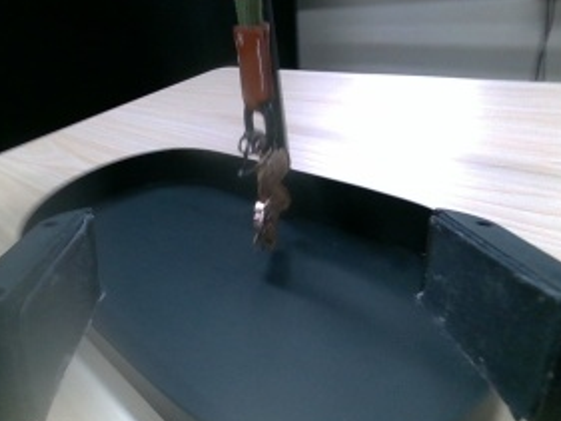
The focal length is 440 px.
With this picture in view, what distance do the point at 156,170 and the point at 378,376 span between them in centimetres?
23.9

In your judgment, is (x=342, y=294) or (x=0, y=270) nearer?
(x=0, y=270)

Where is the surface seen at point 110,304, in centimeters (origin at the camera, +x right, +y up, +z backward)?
(-9.4, -5.2, -23.2)

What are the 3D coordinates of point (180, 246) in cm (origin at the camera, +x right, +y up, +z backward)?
(-6.4, -2.3, -27.3)

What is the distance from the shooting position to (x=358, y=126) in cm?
41.9

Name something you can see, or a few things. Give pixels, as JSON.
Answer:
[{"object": "keychain", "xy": [260, 116]}]

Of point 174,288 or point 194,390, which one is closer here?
point 194,390

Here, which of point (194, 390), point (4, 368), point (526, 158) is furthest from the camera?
point (526, 158)

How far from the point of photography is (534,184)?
0.985 feet

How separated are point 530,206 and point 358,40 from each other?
1436 mm

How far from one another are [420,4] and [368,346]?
4.787 ft

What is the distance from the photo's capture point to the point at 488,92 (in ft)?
1.487

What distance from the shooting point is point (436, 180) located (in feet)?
1.047

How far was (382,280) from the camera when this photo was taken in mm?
228

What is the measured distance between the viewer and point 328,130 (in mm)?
419

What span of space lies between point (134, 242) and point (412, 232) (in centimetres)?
17.2

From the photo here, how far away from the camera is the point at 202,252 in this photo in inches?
10.42

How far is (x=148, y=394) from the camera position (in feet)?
0.544
